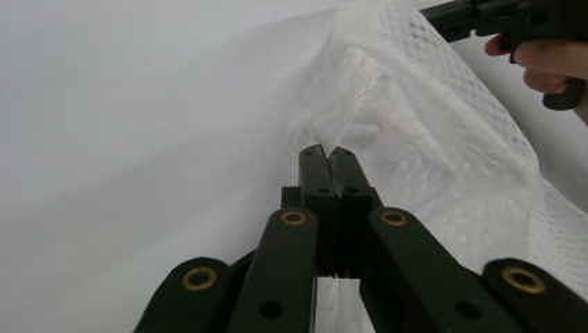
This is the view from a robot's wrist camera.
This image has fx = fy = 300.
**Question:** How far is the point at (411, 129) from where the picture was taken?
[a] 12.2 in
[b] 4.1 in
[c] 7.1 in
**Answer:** c

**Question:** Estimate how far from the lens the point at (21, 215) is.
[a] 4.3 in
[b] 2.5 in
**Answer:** a

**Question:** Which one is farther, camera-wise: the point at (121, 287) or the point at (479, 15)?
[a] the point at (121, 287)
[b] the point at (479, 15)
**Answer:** b

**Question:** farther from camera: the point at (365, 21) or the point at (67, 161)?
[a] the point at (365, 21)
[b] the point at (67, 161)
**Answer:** a

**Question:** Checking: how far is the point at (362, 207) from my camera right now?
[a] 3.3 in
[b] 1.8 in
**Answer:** a

